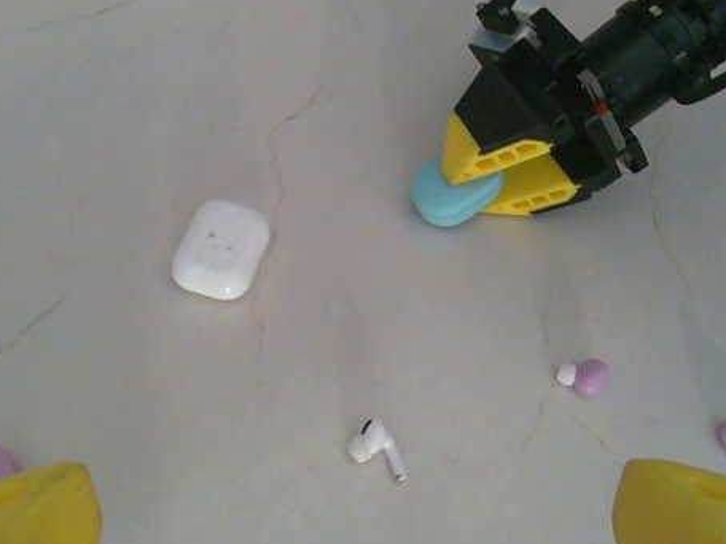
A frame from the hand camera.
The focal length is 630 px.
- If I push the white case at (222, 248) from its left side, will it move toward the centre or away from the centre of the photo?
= toward the centre
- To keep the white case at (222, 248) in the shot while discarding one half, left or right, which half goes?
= right
